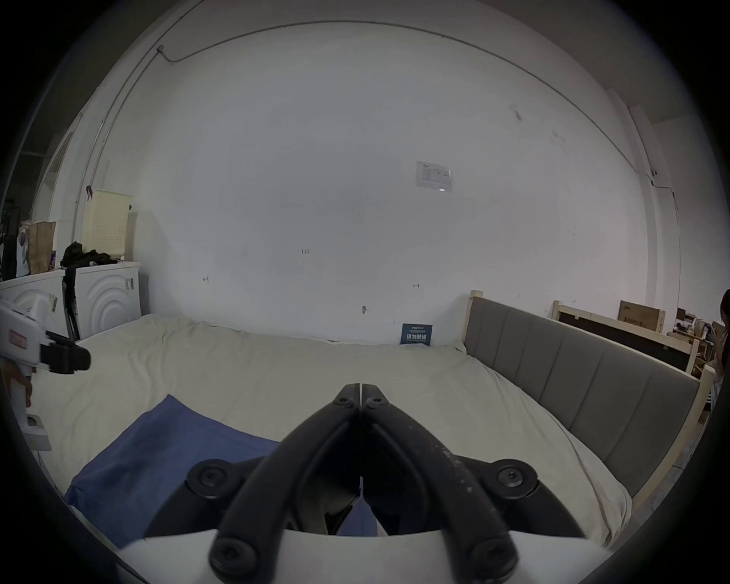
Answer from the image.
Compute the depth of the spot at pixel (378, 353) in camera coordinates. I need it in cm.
Approximately 100.2 cm.

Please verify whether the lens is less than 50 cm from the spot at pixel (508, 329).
No.

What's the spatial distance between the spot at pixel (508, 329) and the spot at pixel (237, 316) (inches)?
Approximately 53.9 in.

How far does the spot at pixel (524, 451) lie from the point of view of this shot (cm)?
Approximately 33.4 cm.

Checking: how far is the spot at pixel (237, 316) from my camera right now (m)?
Approximately 1.114 m.

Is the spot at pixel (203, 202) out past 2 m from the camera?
No.

